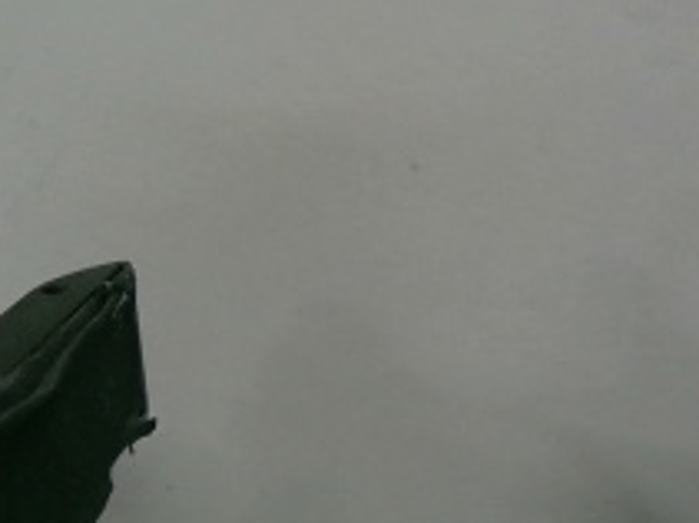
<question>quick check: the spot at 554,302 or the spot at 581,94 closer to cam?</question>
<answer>the spot at 554,302</answer>
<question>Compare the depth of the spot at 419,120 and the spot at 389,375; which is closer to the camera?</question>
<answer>the spot at 389,375</answer>
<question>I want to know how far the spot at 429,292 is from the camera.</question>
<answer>13.5 cm</answer>
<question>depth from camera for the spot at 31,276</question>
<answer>13.8 cm</answer>
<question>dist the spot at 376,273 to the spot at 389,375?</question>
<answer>2.1 cm</answer>
